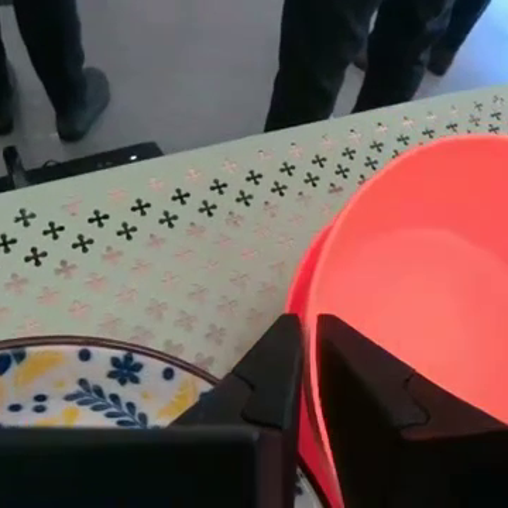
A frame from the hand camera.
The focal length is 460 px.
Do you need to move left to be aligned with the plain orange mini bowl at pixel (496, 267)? No
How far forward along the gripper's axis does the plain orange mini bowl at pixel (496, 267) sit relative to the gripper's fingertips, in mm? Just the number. 49
